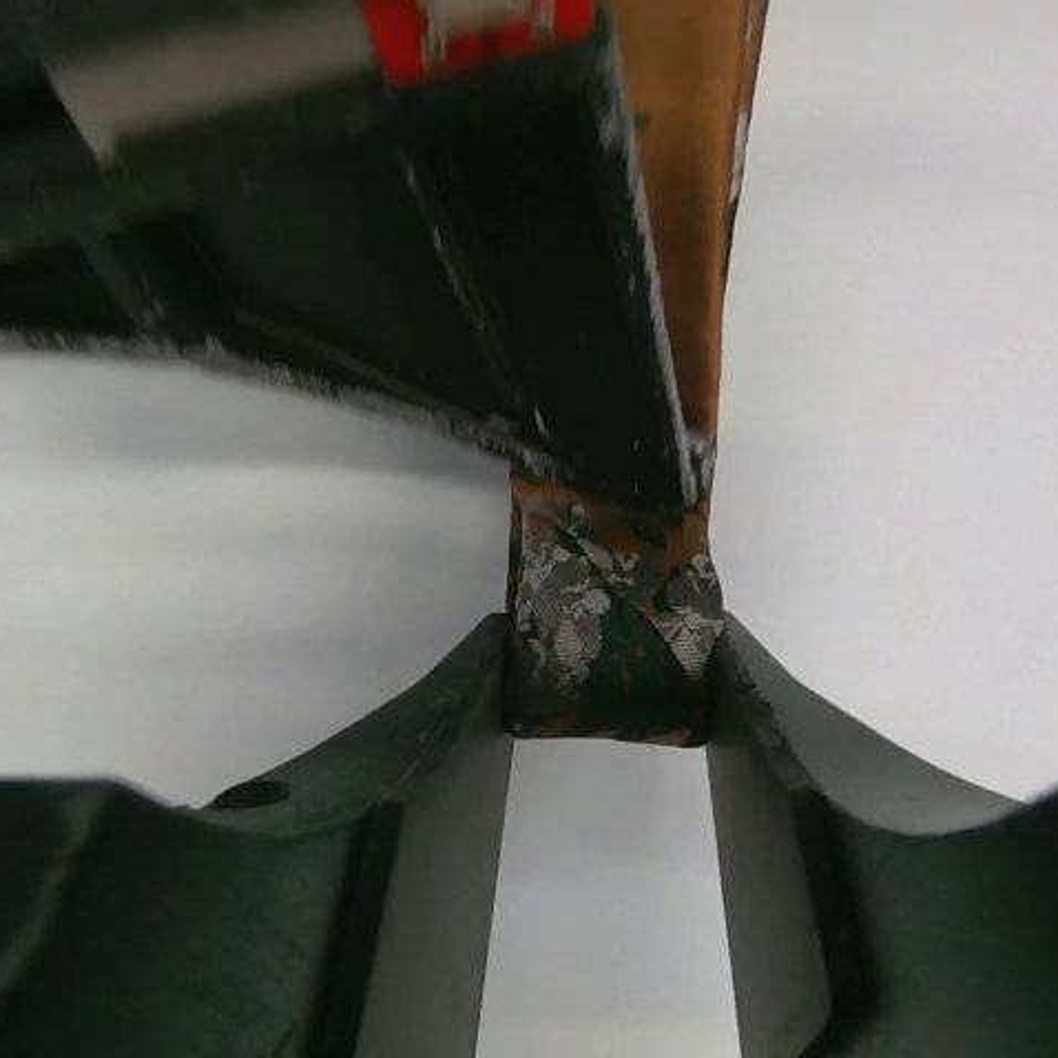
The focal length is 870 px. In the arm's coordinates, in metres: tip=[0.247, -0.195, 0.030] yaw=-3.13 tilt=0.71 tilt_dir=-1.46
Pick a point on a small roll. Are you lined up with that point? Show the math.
Small roll: at (612, 645)
Where the gripper would land if lowered vertically: (607, 636)
Error right in the image: about 0.002 m
Error up in the image: about 0.002 m
Image right, in the arm's axes = (cos(yaw), sin(yaw)) = (cos(-3.13), sin(-3.13)) = (-1.000, -0.012)
Image up, in the arm's axes = (-sin(yaw), cos(yaw)) = (0.012, -1.000)
Move = error right * image right + error up * image up = 0.002 * (-1.000, -0.012) + 0.002 * (0.012, -1.000) = (-0.002, -0.002) m
Goal = tip + move = (0.247, -0.195) + (-0.002, -0.002) = (0.245, -0.197) m
Length of the move = sqrt((-0.002)^2 + (-0.002)^2) = 0.003 m
Lined up (within 0.02 m)? 0.003 < 0.02, so yes
